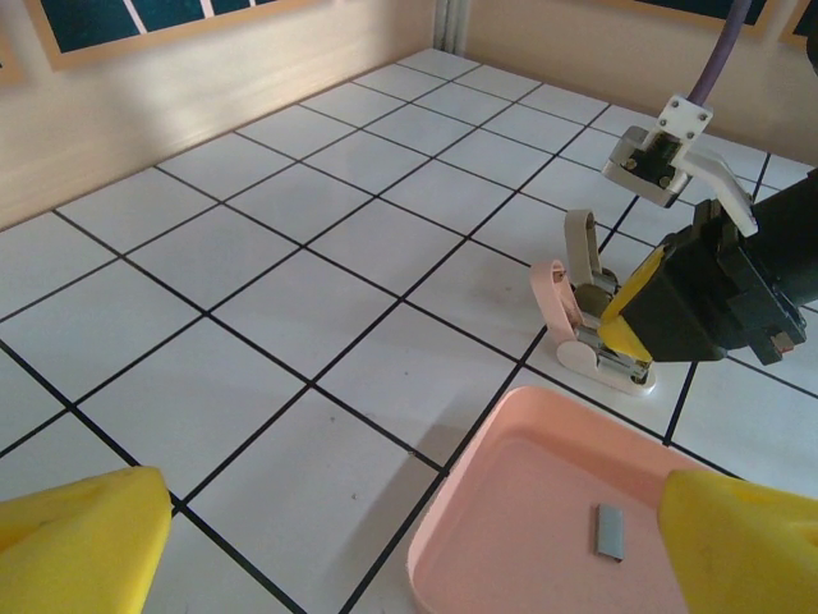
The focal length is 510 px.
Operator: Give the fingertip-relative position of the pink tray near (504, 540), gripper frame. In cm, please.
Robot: 5 to the right; 15 down; 11 forward
